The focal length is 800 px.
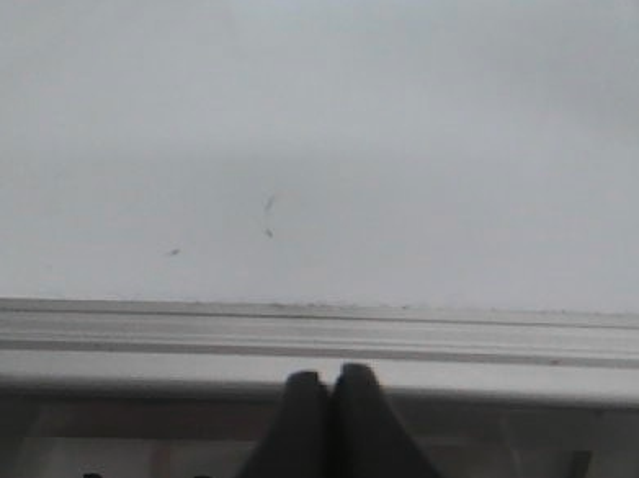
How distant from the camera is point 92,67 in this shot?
19.7 cm

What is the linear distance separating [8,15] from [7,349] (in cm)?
8.2

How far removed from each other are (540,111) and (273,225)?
70 millimetres

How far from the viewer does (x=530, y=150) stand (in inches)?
7.46

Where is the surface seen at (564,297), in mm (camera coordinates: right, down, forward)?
(56, 13, 181)

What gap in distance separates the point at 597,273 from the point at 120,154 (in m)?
0.115

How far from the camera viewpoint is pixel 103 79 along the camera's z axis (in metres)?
0.196

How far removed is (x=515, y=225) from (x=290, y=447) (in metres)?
0.111

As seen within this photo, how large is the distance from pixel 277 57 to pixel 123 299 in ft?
0.226

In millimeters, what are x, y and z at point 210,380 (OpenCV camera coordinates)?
(-25, 32, 181)

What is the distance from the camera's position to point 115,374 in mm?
182

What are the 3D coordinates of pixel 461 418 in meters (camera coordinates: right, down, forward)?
(0.033, 0.041, 0.185)

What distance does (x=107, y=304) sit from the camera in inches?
7.35

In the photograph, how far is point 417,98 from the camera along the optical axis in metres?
0.193

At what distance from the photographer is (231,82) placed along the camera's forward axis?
0.195 metres

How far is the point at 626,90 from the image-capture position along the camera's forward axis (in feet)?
0.626

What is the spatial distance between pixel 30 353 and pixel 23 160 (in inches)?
1.82

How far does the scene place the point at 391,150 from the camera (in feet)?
0.627
